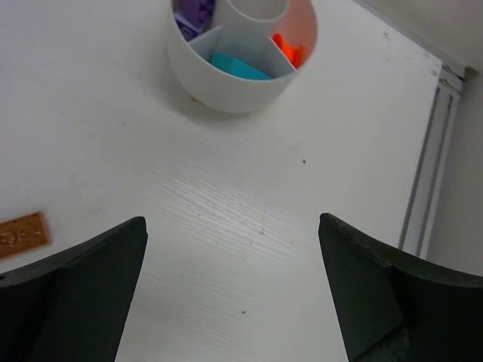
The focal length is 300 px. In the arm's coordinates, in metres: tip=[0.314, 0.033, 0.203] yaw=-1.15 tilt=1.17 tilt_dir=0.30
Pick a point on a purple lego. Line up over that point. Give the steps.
Purple lego: at (198, 11)
Where the gripper would land: (191, 246)
Error right in the picture: about -0.012 m, after correcting for the viewing angle (in raw pixels, the point is right of the landing spot)
Error up in the picture: about 0.216 m
Picture right, in the arm's axes = (cos(yaw), sin(yaw)) = (cos(-1.15), sin(-1.15)) = (0.408, -0.913)
Picture up, in the arm's axes = (-sin(yaw), cos(yaw)) = (0.913, 0.408)
Move = error right * picture right + error up * picture up = -0.012 * (0.408, -0.913) + 0.216 * (0.913, 0.408) = (0.192, 0.099) m
Target = tip + move = (0.314, 0.033) + (0.192, 0.099) = (0.506, 0.132) m
Length of the move = sqrt(0.192^2 + 0.099^2) = 0.216 m
Lined up already (within 0.02 m)? 0.216 >= 0.02, so no
